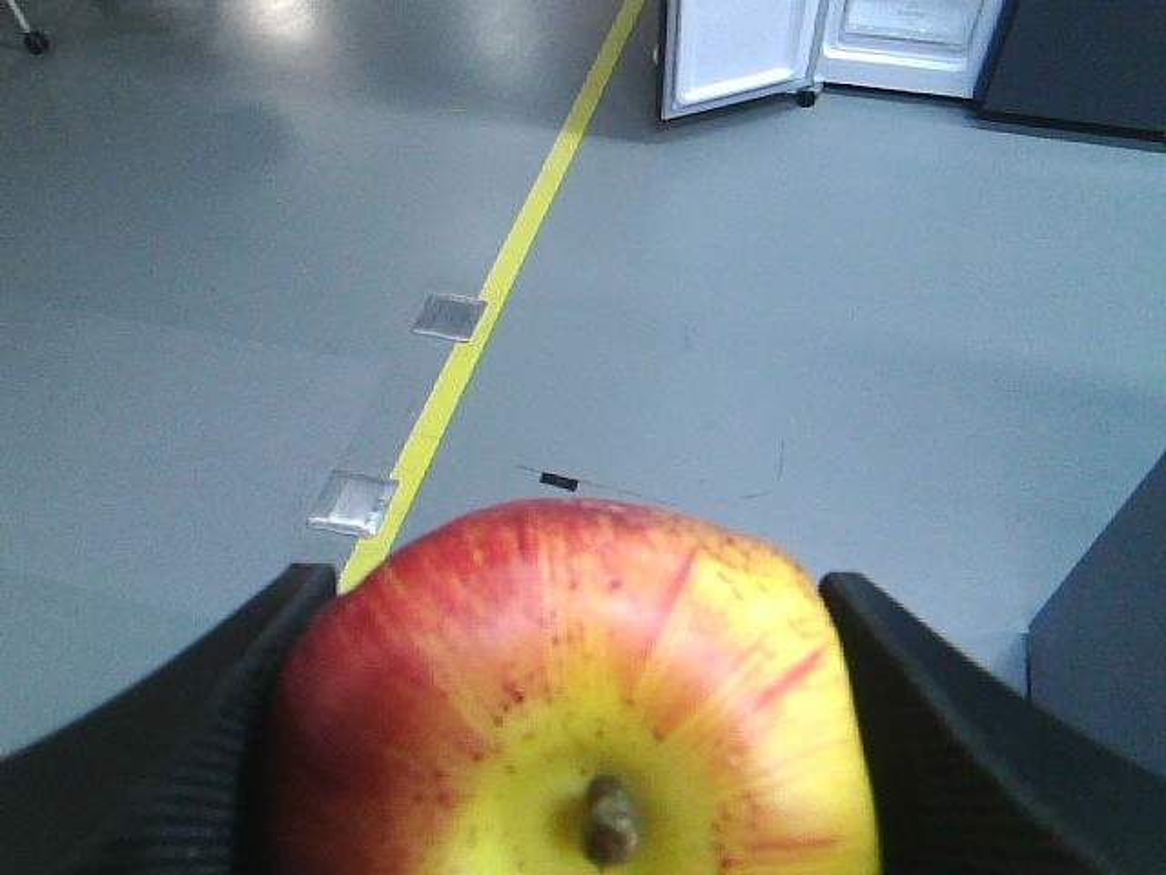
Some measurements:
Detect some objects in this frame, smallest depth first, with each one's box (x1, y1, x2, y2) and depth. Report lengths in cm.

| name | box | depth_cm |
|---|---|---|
| dark gray cabinet | [1028, 456, 1166, 775] | 103.7 |
| metal floor plate | [308, 470, 397, 538] | 147.4 |
| metal floor plate | [412, 293, 486, 343] | 174.7 |
| dark gray cabinet | [978, 0, 1166, 135] | 192.2 |
| white open refrigerator | [658, 0, 1006, 120] | 196.1 |
| black caster wheel | [24, 31, 49, 55] | 245.1 |

